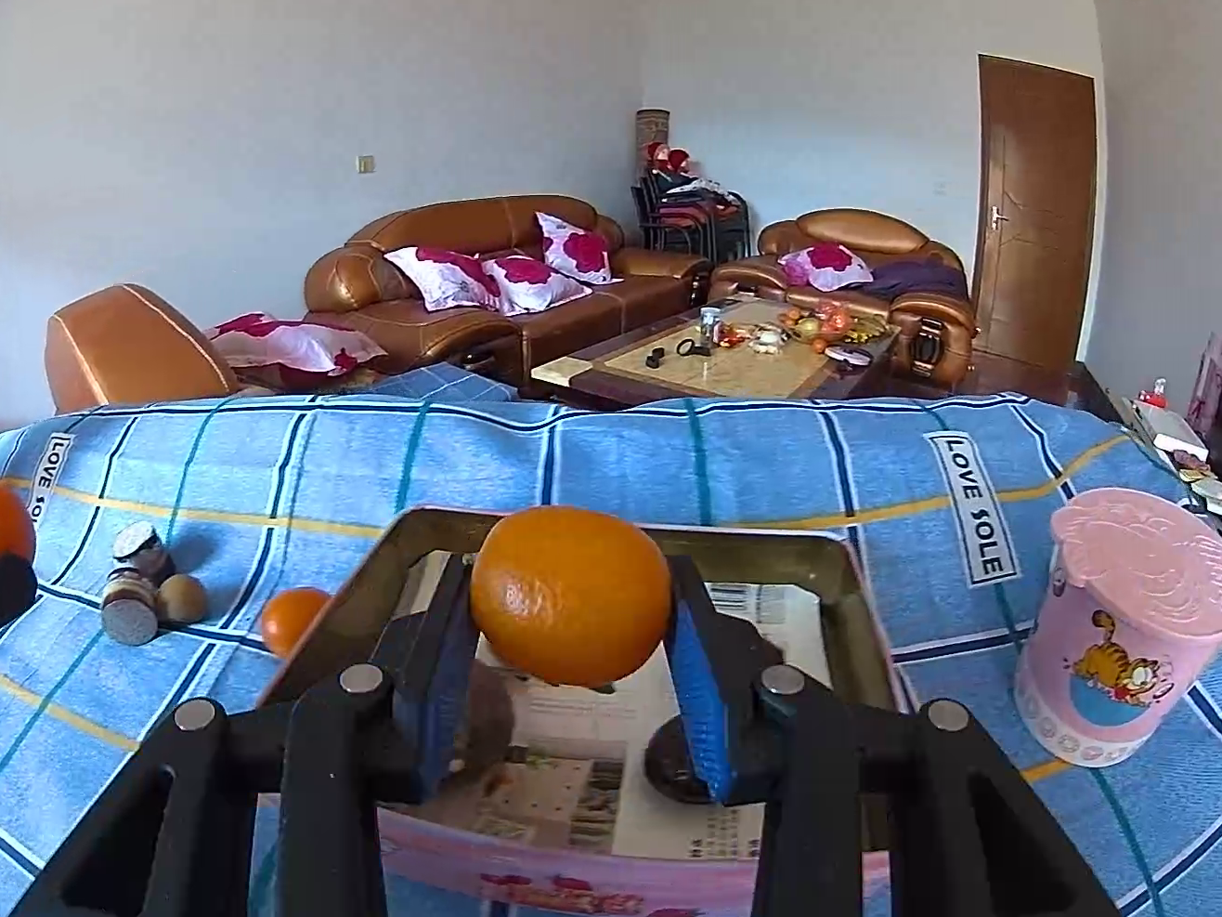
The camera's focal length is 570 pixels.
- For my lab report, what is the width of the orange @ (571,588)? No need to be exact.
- The span of the orange @ (571,588) from edge to edge is 4 cm.
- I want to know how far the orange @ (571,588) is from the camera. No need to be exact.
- From where the picture was taken, the orange @ (571,588) is about 10 cm away.
